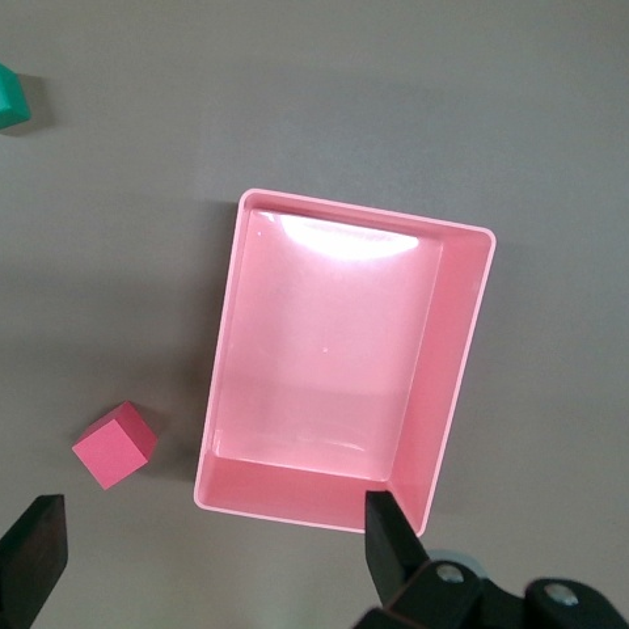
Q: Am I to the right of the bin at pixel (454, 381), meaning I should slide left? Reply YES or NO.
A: NO
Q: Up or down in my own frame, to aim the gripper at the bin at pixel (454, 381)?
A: down
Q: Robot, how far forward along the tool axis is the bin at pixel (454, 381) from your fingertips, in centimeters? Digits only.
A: 32.8
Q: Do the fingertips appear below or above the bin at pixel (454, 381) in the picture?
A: below
